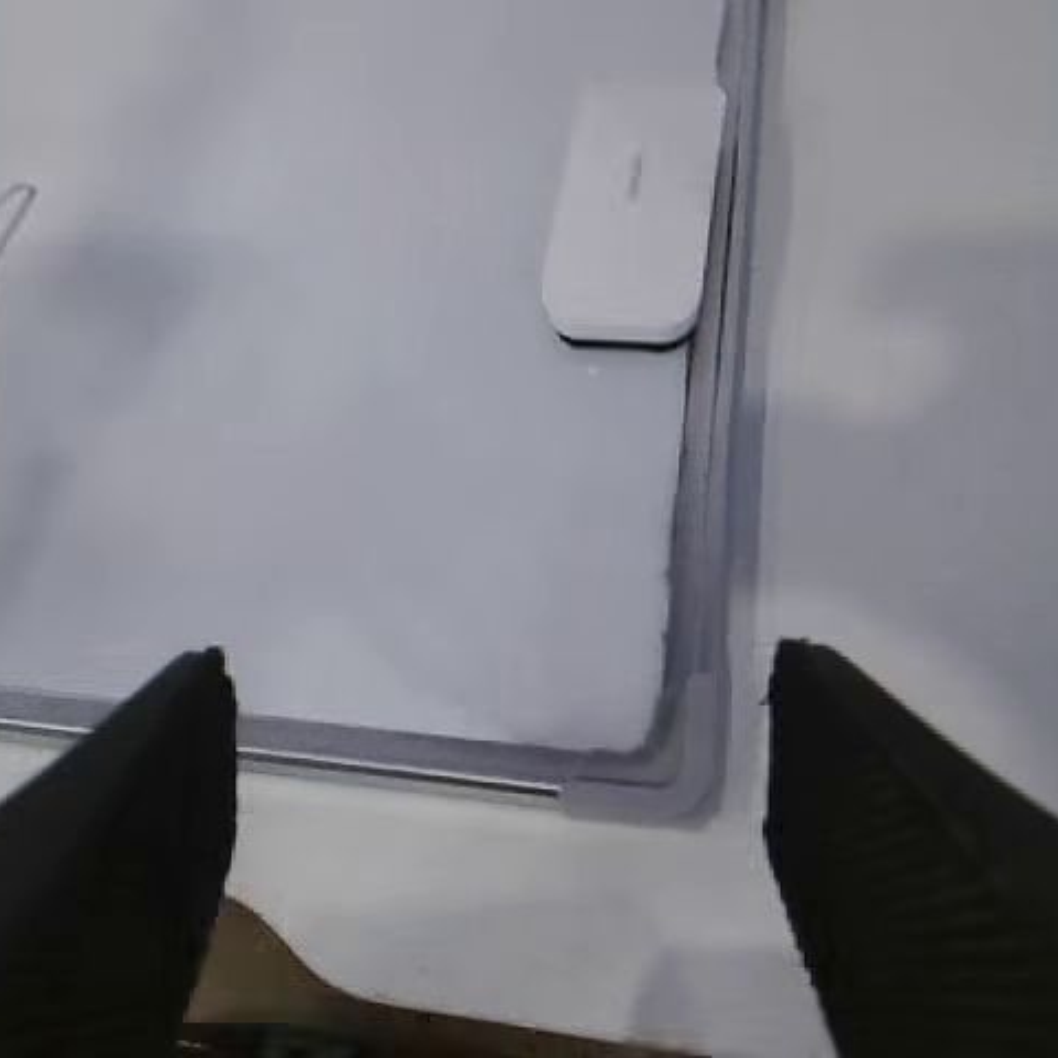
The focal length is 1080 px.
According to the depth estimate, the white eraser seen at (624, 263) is 41.7 centimetres from the camera.
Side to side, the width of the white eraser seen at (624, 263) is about 6.0 centimetres.
